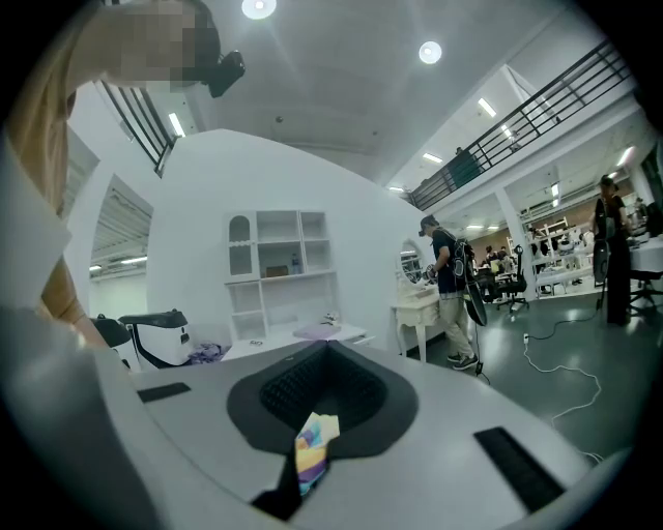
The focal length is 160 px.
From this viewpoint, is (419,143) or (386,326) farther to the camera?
(419,143)

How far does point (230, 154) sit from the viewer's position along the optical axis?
1708 millimetres

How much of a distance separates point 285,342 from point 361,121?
620.8 cm

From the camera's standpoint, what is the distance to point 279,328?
1458 mm

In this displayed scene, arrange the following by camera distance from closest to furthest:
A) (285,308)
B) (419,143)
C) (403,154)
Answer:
(285,308), (419,143), (403,154)

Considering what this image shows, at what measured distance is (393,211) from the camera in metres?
2.260

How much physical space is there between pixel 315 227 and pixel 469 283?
5.702 feet

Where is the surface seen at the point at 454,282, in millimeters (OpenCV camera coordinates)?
(1238, 191, 1326)

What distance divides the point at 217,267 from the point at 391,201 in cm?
253.0

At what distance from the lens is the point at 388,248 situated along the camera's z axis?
2.076 m

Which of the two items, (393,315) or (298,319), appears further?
(393,315)

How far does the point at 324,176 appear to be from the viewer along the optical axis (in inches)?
79.92

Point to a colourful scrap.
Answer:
(312,451)

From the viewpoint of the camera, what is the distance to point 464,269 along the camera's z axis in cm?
122.9

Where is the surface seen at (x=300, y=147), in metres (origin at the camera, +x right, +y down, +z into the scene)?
(-1.044, -4.100, 4.776)

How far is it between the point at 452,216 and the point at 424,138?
279.9 cm

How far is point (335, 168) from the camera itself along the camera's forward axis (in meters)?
2.128

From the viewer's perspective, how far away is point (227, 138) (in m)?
1.756
